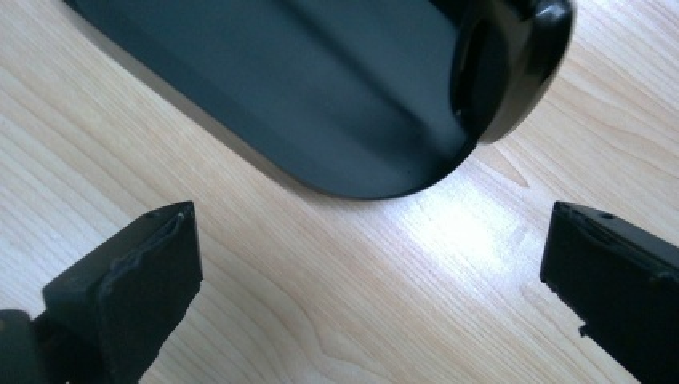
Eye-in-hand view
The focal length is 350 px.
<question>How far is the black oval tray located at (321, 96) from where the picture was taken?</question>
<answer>21.8 cm</answer>
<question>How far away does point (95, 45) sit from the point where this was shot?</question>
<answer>21.5 cm</answer>
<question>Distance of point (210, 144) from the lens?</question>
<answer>21.3 cm</answer>
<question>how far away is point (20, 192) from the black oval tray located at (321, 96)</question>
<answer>18.8 cm</answer>
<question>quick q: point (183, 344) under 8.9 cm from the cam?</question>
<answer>No</answer>
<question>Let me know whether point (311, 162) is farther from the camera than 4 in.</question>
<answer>Yes</answer>
